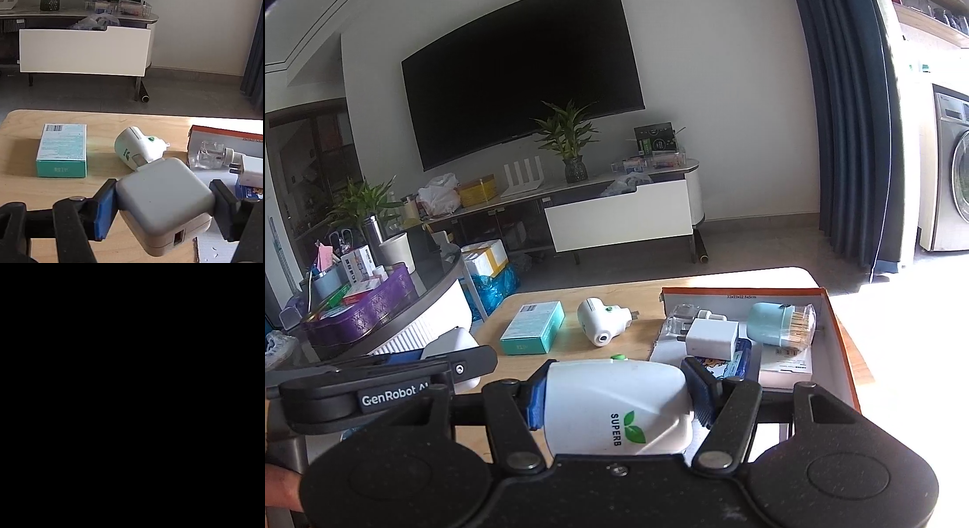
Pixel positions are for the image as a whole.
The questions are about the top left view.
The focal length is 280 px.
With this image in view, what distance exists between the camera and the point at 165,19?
1.582 metres

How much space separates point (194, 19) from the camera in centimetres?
158.9

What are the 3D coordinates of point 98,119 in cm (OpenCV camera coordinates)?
(-6.2, -2.3, 53.2)

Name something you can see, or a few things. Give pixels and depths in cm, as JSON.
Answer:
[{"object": "wooden table", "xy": [15, 185], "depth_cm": 35.7}, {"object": "grey charger", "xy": [165, 198], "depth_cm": 12.7}]

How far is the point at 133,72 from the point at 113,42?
7.00 inches

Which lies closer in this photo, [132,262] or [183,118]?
[132,262]

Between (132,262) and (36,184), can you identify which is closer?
(132,262)

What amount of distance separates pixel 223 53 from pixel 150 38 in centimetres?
69.7

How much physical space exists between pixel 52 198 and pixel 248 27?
1696 mm

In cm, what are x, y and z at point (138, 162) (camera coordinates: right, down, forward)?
(0.8, 4.2, 38.7)

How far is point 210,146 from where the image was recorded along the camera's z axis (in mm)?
432

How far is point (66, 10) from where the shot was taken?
4.352 ft

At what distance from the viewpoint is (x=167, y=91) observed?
1.634 meters

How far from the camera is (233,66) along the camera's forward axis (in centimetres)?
177.1

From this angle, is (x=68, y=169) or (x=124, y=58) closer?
(x=68, y=169)

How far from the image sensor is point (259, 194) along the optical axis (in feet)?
1.079

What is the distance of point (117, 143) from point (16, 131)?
0.192 metres

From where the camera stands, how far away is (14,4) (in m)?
1.361
